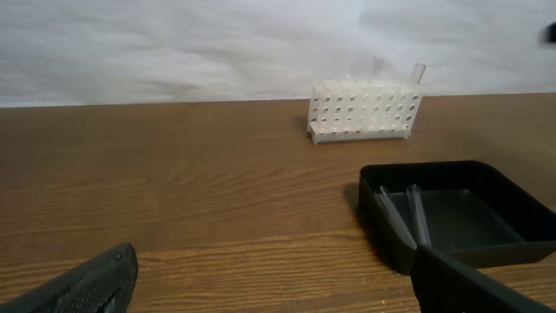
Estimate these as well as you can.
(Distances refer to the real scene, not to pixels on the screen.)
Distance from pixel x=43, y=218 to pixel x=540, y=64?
about 104cm
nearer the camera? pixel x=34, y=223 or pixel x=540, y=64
pixel x=34, y=223
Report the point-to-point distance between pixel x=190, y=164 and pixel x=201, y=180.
about 4cm
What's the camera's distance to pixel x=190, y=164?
about 42cm
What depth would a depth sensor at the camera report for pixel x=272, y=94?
about 62cm
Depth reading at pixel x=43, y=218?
about 32cm
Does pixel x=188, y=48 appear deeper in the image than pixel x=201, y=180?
yes
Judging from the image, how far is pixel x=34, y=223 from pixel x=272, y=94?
about 46cm
